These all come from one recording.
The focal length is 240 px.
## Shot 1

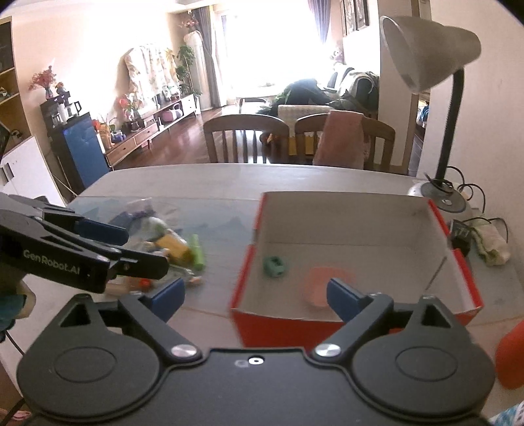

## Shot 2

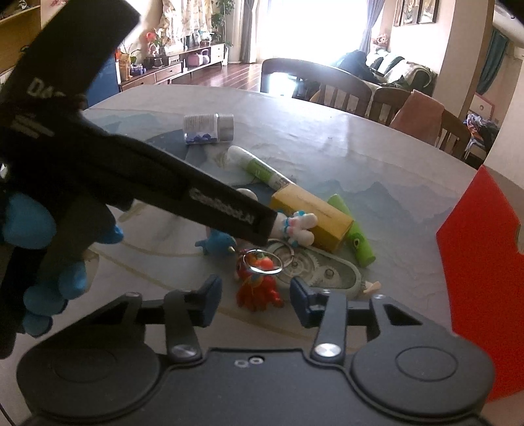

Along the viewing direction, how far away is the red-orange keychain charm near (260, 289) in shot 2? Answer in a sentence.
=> The red-orange keychain charm near (260, 289) in shot 2 sits 157 mm from the camera.
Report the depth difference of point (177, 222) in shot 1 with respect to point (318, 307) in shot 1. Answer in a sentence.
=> Relative to point (318, 307) in shot 1, point (177, 222) in shot 1 is further back by 195 mm.
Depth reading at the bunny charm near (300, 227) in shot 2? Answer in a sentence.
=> Relative to the camera, the bunny charm near (300, 227) in shot 2 sits at a depth of 188 mm.
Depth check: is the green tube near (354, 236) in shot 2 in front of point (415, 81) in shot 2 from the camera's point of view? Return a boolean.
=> True
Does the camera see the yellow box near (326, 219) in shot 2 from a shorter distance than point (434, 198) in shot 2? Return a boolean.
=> True
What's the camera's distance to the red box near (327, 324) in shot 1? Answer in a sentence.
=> From the lens, the red box near (327, 324) in shot 1 is about 199 mm away.
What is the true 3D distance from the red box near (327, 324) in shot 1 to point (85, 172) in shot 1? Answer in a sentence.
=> Taking depth into account, the red box near (327, 324) in shot 1 and point (85, 172) in shot 1 are 2684 mm apart.
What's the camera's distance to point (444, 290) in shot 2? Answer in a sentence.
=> Looking through the camera, point (444, 290) in shot 2 is about 186 mm away.
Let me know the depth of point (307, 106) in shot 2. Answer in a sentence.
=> Measured from the camera, point (307, 106) in shot 2 is 459 mm away.
